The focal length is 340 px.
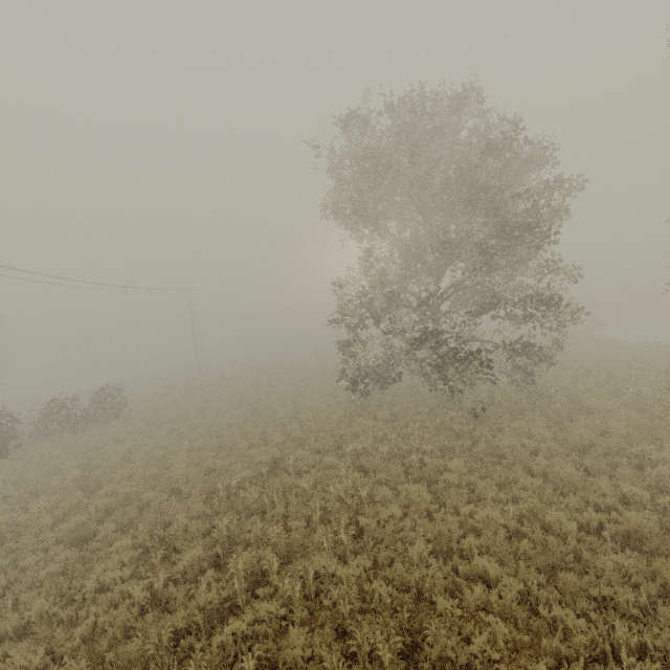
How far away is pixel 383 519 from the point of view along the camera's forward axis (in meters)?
8.41

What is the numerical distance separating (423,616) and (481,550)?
2303mm

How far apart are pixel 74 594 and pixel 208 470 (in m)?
5.72

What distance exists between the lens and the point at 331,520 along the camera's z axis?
355 inches

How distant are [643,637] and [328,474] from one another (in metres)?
8.19

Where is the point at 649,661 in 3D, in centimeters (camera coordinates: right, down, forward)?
(401, 415, 427)

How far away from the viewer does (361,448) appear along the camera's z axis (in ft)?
40.8

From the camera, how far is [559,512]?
7.20 m

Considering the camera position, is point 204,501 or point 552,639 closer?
point 552,639

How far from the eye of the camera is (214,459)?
1327cm

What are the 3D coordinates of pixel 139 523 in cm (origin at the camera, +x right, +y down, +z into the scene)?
(-552, 534, 947)

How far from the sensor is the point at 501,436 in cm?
1198

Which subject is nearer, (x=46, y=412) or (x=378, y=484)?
(x=378, y=484)

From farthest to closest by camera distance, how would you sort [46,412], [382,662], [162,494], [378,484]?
[46,412]
[162,494]
[378,484]
[382,662]

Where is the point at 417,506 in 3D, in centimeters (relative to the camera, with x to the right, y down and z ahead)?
(210, 438, 857)

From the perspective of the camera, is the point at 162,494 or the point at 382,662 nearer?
the point at 382,662

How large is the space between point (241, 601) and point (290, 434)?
9.30 metres

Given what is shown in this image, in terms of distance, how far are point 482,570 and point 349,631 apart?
8.86 ft

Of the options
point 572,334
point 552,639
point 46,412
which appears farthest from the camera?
point 572,334

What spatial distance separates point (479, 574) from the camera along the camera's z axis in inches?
251

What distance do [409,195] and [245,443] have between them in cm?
1398
